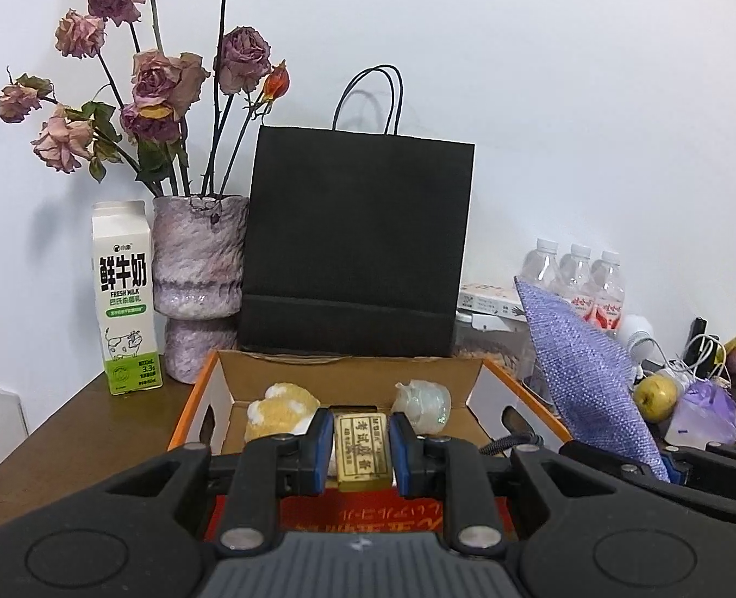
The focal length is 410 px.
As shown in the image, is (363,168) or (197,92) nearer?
(197,92)

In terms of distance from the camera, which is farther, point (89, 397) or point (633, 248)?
point (633, 248)

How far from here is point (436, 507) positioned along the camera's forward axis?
0.258 metres

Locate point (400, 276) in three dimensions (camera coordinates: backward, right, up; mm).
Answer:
(-472, 38, 26)

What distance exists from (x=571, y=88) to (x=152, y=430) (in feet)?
2.455

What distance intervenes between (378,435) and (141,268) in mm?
415

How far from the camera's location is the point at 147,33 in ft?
1.560

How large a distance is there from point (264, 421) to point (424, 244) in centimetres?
26.1

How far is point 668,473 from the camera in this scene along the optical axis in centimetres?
12.9

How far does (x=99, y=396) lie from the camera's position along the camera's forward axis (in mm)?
422

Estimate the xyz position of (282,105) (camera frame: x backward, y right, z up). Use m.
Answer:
(-0.525, -0.120, 0.277)

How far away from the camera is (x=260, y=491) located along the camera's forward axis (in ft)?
0.233

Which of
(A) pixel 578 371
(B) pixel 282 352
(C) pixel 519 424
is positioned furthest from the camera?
(B) pixel 282 352

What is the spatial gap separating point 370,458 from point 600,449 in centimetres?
11.5

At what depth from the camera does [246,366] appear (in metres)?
0.444

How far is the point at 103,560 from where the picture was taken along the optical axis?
4.3cm

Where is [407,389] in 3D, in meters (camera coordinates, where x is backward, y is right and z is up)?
(-0.430, 0.043, -0.097)

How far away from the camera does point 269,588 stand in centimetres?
4.5

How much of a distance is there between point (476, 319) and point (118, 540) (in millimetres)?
471

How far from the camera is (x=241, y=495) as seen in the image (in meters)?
0.069

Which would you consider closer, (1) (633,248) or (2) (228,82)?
(2) (228,82)

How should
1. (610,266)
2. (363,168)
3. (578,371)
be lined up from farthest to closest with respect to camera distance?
(610,266)
(363,168)
(578,371)

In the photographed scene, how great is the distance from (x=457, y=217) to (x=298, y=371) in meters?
0.253
